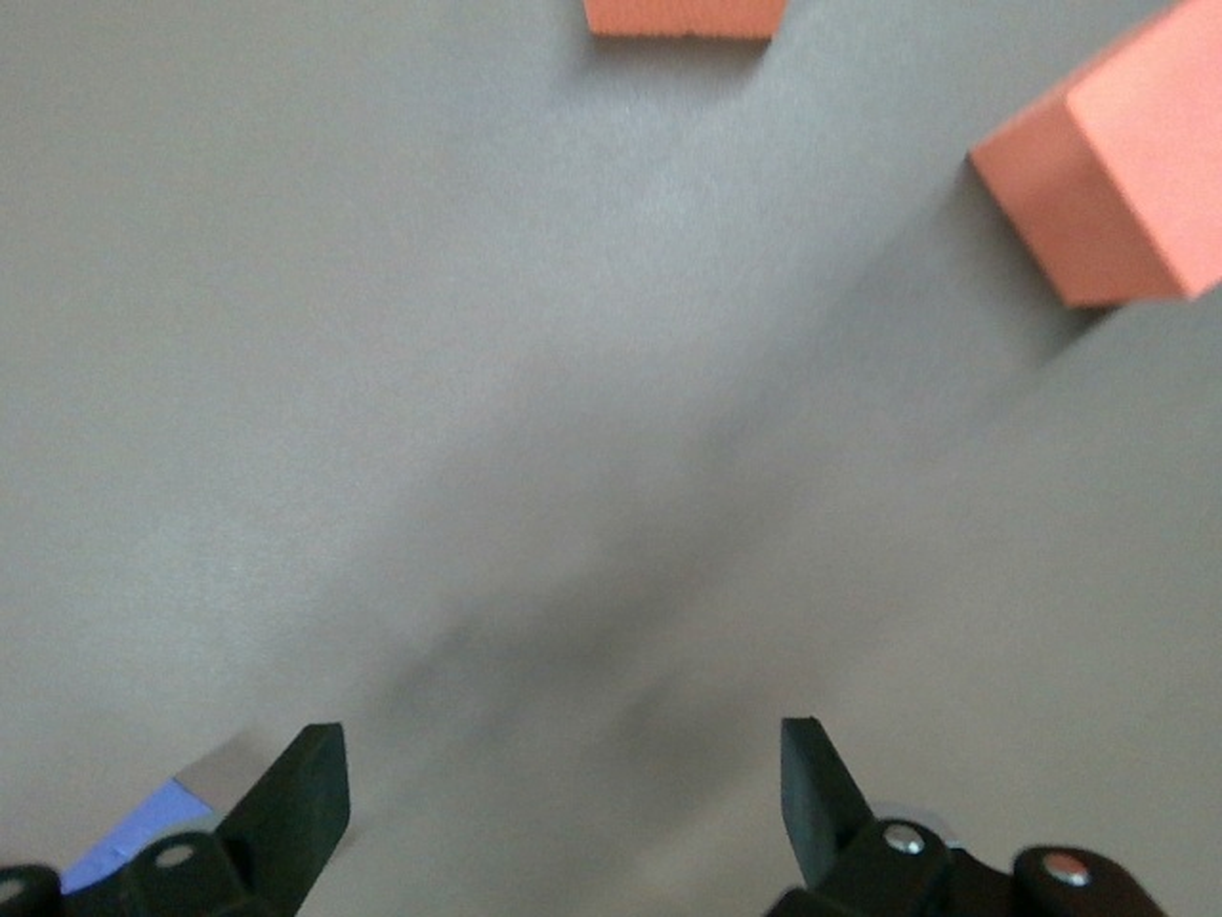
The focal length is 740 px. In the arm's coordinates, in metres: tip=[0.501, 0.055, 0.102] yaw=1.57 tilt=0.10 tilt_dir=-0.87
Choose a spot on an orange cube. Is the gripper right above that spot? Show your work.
Orange cube: at (1104, 172)
Spot straight below the gripper: (604, 571)
Error right in the picture ≈ 0.134 m
Error up in the picture ≈ 0.125 m
Picture right, in the arm's axes = (cos(yaw), sin(yaw)) = (cos(1.57), sin(1.57)) = (0.001, 1.000)
Picture up, in the arm's axes = (-sin(yaw), cos(yaw)) = (-1.000, 0.001)
Move = error right · picture right + error up · picture up = 0.134 · (0.001, 1.000) + 0.125 · (-1.000, 0.001) = (-0.125, 0.134) m
New position = tip + move = (0.501, 0.055) + (-0.125, 0.134) = (0.376, 0.189) m
Distance to move = √((-0.125)² + 0.134²) = 0.183 m
Lined up (within 0.02 m)? 0.183 ≥ 0.02, so no
